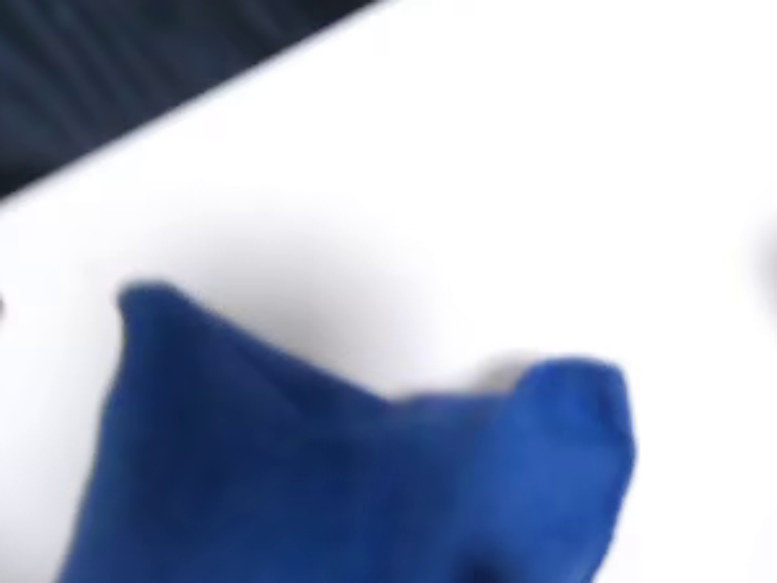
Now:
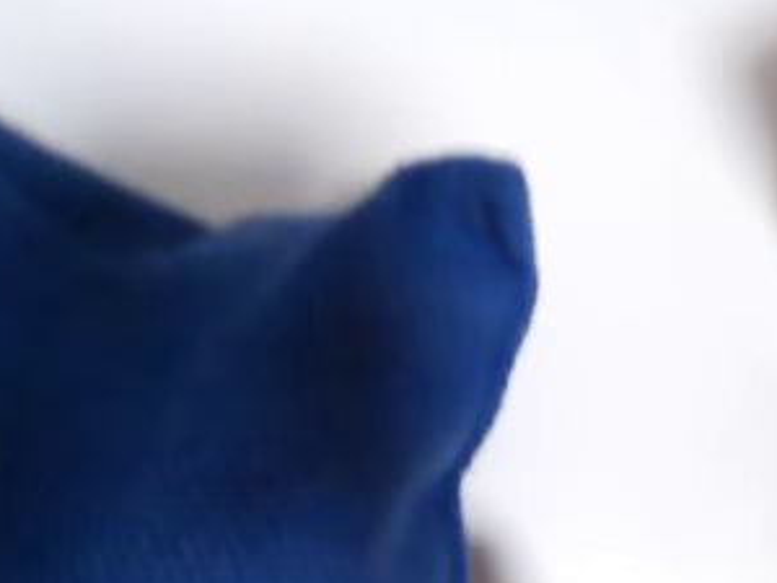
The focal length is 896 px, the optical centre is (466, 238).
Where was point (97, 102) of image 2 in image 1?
[294, 304]
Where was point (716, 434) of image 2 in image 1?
[774, 554]
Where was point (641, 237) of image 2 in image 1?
[706, 398]
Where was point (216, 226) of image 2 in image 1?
[389, 400]
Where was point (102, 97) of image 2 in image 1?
[298, 300]
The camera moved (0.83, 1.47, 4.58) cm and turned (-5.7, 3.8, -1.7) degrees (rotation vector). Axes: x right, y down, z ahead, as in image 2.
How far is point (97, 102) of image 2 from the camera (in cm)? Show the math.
Match in image 1: (294, 304)
Lens distortion: small
Without the rotation = (294, 304) rotated by (5.7, -3.8, 1.7) degrees = (231, 209)
Disparity in x = 231 − 97 = 134 px
Pixels from centre = 231 − 466 = -235 px
Depth = (focal length × move right − pixels from centre × move ahead) ÷ disparity = (896 × 0.83 − (-235) × 4.58) ÷ 134 = (743.68 − (-1076.3)) ÷ 134 = 1819.98 ÷ 134 = 13.6 cm
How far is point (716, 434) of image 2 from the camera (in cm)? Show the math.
Match in image 1: (774, 554)
Lens distortion: small
Without the rotation = (774, 554) rotated by (5.7, -3.8, 1.7) degrees = (693, 459)
Disparity in y = 459 − 434 = 25 px
Pixels from centre = 459 − 238 = 221 px
Depth = (focal length × move down − pixels from centre × move ahead) ÷ disparity = (896 × 1.47 − 221 × 4.58) ÷ 25 = (1317.12 − 1012.18) ÷ 25 = 304.94 ÷ 25 = 12.2 cm
